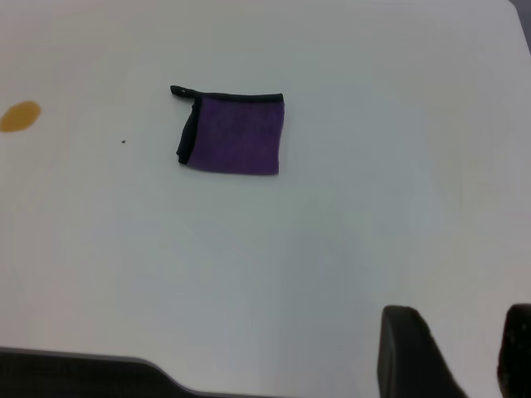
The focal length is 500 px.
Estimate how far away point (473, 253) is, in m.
0.52
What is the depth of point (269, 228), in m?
0.53
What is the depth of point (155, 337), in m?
0.47
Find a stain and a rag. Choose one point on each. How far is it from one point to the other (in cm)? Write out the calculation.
Stain: at (21, 114), depth ≈ 59.6 cm
Rag: at (234, 134), depth ≈ 58.2 cm
Difference across the image ≈ 25.1 cm
Depth difference = 59.6 - 58.2 = 1.4 cm
Straight-line distance = sqrt(difference across the image^2 + depth difference^2) = sqrt(25.1^2 + 1.4^2) = 25.1 cm
